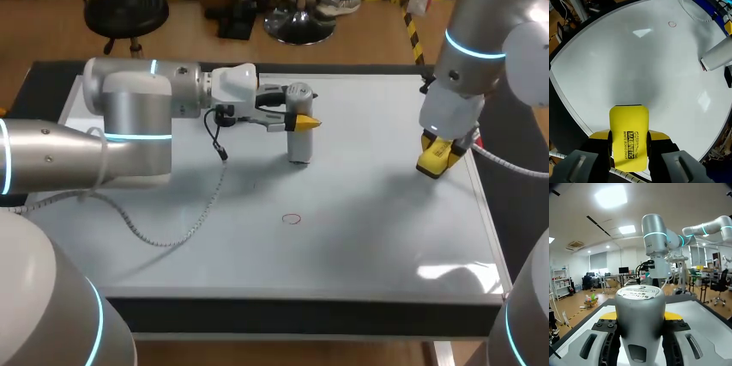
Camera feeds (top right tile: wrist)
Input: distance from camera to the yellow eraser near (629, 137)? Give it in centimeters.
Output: 8.8
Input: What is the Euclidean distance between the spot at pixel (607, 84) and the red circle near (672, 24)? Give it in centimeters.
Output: 26.5
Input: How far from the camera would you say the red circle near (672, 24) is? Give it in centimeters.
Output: 20.6
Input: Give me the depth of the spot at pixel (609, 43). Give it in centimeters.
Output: 17.6
